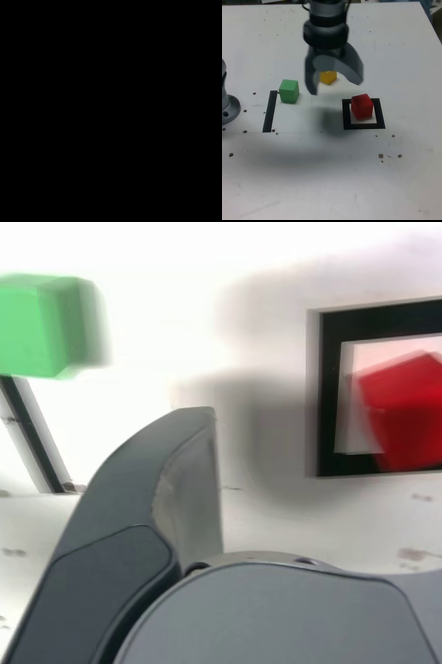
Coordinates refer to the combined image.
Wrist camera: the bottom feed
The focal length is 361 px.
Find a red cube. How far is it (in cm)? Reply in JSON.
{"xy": [421, 411], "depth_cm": 16.3}
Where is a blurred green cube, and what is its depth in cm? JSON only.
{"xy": [29, 322], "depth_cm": 15.5}
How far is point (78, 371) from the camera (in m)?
0.21
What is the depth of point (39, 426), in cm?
23.3
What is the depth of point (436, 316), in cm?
17.7
